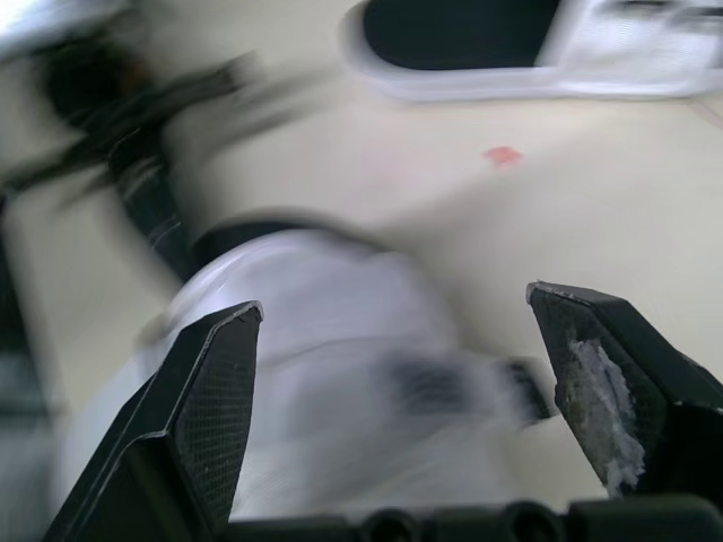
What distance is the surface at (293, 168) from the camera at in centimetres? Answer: Roughly 23.7 centimeters.
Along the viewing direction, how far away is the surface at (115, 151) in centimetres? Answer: Roughly 23.4 centimeters.
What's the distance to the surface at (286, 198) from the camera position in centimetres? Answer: Roughly 22.9 centimeters.
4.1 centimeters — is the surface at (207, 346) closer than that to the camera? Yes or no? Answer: No.
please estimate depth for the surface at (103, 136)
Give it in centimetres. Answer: Roughly 23.7 centimeters.
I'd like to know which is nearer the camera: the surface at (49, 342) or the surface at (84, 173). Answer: The surface at (49, 342).
